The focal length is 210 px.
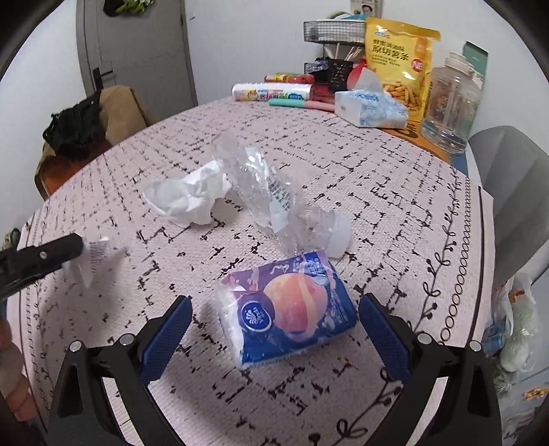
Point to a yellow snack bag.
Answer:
[400,58]

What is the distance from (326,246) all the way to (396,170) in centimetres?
18.1

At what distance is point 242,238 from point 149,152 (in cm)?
27.7

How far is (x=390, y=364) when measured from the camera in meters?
0.067

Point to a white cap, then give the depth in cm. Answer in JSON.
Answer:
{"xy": [339, 235], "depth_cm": 14.1}

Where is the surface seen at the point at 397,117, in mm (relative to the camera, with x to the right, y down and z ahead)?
(245, -235, 320)

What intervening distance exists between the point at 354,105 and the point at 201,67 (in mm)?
1567

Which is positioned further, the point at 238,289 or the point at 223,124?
the point at 223,124

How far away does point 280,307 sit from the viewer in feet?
0.369

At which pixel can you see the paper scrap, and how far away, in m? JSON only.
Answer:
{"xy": [96, 261], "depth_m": 0.155}

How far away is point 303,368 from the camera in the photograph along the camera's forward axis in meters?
0.104

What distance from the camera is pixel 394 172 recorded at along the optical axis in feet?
0.763

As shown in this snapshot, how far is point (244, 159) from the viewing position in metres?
0.115

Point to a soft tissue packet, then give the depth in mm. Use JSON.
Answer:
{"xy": [371, 108], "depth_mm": 298}

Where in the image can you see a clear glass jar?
(450, 103)

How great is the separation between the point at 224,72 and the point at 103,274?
1.506 metres

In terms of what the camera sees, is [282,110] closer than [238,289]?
No

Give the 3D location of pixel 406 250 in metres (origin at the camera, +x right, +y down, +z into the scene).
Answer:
(0.112, 0.013, 0.154)

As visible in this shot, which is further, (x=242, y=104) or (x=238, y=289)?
(x=242, y=104)

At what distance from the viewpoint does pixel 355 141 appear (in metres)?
0.288

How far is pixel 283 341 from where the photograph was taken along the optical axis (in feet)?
0.329

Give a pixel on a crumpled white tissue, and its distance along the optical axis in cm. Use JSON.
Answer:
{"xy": [190, 197], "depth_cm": 13.9}

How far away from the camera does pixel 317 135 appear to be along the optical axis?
0.983ft
